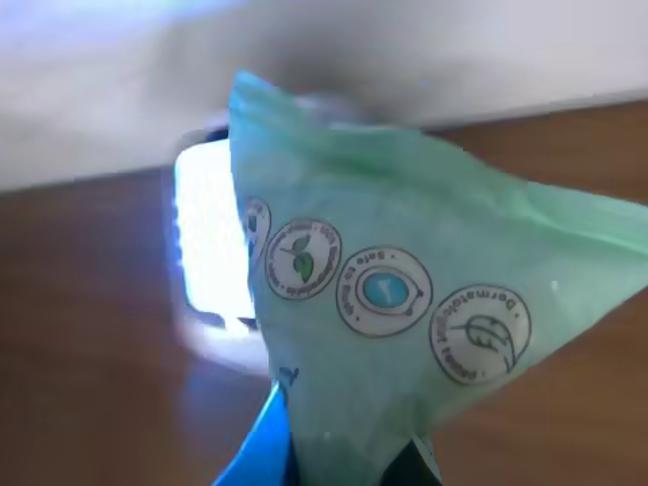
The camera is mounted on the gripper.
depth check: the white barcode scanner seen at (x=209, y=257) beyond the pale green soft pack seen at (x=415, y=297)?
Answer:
yes
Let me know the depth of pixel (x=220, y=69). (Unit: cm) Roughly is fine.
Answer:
It's roughly 23 cm from the lens.
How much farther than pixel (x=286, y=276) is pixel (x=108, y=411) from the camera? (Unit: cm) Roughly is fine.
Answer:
Roughly 22 cm farther from the camera.
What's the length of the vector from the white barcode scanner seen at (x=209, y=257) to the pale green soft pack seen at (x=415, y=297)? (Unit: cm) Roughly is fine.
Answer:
approx 13 cm
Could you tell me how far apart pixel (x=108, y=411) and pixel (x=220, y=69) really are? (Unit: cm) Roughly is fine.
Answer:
My estimate is 24 cm.
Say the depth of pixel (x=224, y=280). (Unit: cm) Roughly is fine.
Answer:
It's about 19 cm away.
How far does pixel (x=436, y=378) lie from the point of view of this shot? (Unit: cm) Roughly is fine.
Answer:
7 cm.
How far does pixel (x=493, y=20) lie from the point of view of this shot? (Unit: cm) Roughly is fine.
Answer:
18 cm.
